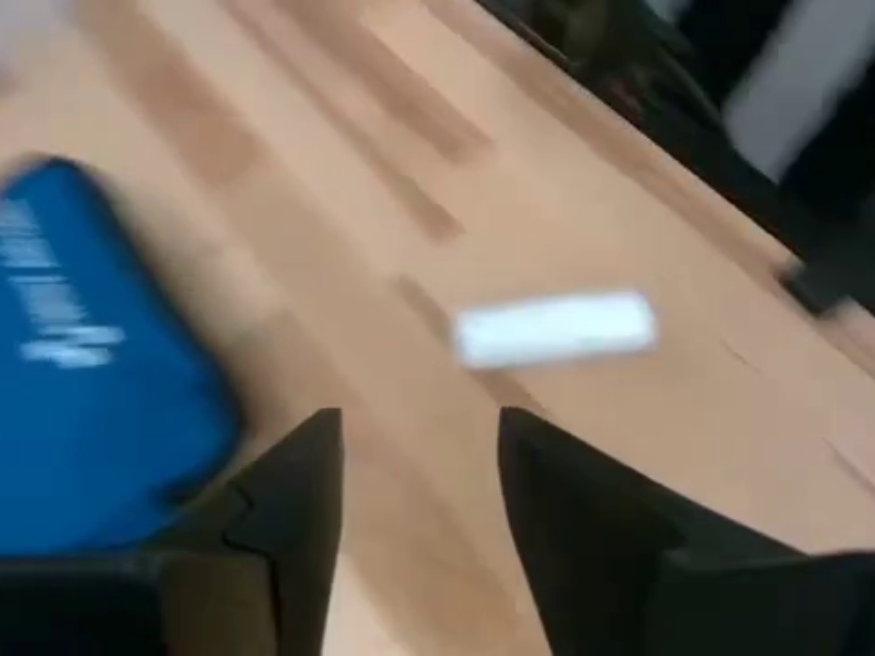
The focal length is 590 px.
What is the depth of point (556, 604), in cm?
8.2
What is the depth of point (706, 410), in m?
0.244
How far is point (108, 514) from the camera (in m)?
0.206
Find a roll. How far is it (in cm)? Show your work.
Position in the image: (553, 328)
Edge pixels: (549, 296), (557, 361)
Apparent size = √((557 − 549)² + (361 − 296)²) = 65 px
True size ≈ 2.8 cm
Distance = focal length × true size ÷ apparent size = 590 × 2.8 ÷ 65 = 25.4 cm
